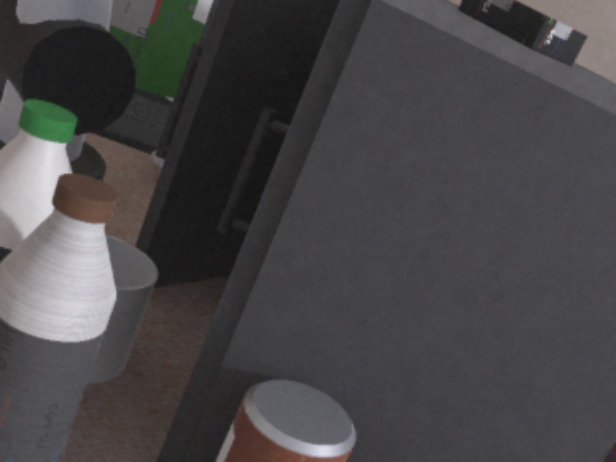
dist the box at (x=522, y=23) to the bottle at (x=37, y=349) (centimeters)? Number only.
45.6

camera to point (x=400, y=11) distance pls
(in centimeters) Number only.
41.8

Measure the straight-line distance from point (x=169, y=56) to point (x=400, y=11). (in centimeters) Number only.
91.9

